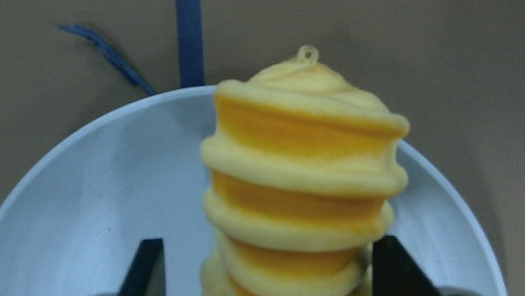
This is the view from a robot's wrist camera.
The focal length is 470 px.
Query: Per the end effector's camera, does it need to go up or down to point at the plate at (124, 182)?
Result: Up
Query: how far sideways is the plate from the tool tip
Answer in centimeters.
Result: 5.5 centimetres to the left
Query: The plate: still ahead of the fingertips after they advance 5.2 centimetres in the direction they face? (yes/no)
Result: No
